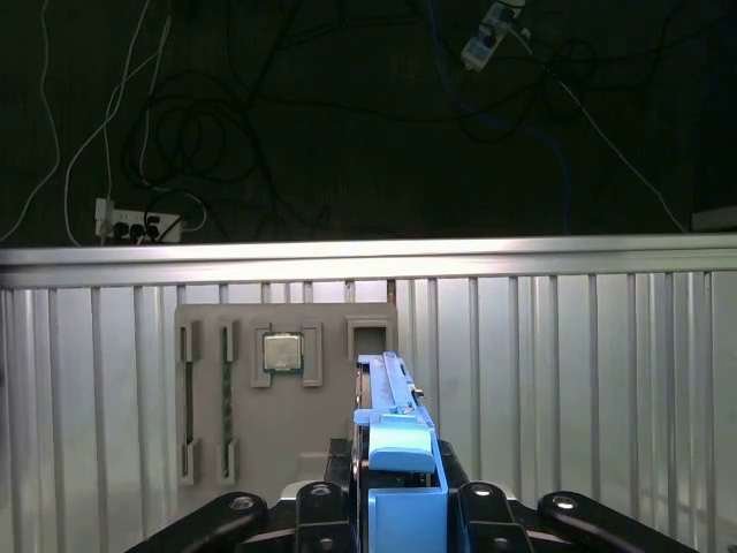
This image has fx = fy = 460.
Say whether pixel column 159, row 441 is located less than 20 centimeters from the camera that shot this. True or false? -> False
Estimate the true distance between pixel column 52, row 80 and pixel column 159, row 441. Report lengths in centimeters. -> 126 centimeters
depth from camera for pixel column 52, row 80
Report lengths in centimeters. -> 123 centimeters
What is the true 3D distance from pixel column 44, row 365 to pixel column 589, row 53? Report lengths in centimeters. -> 147 centimeters
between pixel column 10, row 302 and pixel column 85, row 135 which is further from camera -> Pixel column 85, row 135
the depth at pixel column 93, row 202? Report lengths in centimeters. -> 124 centimeters
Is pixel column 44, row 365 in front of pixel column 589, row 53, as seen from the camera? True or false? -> True
